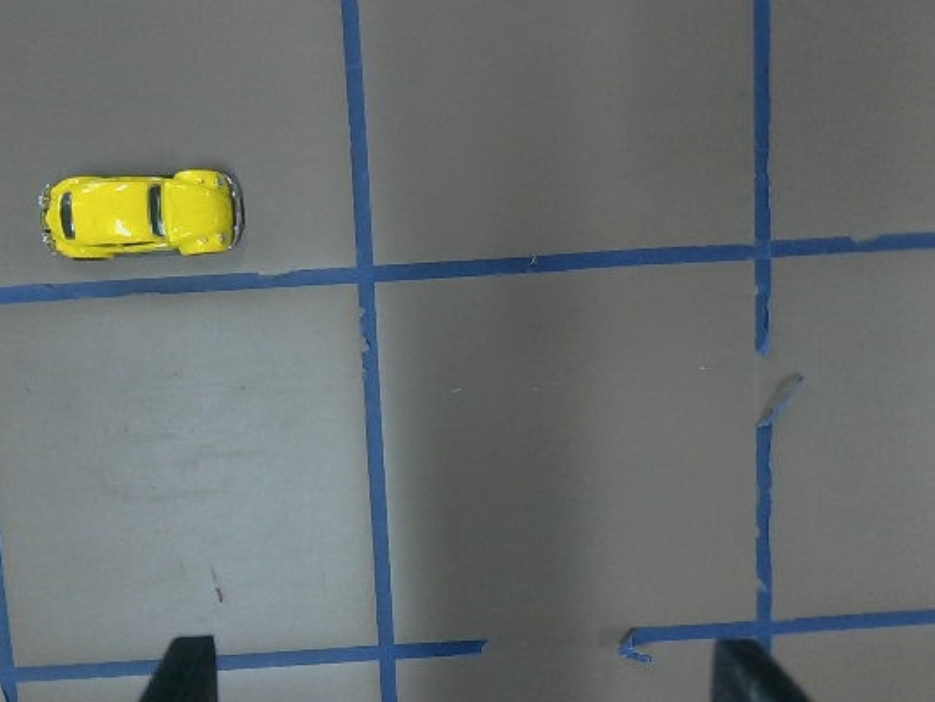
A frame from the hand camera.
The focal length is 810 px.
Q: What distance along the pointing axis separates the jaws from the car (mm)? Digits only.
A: 299
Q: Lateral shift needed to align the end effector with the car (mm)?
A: 179 to the left
